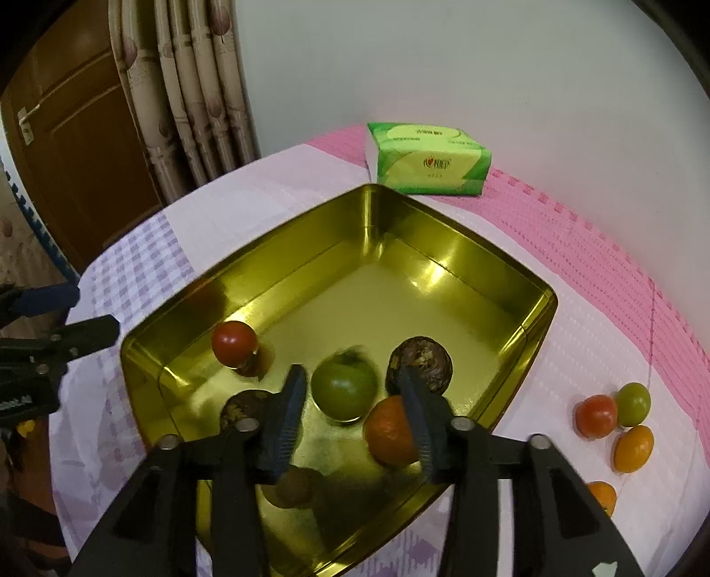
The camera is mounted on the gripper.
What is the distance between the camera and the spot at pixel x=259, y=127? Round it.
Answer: 83 centimetres
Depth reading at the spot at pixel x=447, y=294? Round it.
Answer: 20 centimetres
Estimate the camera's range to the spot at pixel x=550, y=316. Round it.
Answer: 13 centimetres
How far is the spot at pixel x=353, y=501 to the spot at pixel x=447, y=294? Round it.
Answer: 16 centimetres
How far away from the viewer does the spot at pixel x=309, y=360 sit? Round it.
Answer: 17 centimetres
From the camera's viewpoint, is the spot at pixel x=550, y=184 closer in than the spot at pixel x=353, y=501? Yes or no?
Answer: no
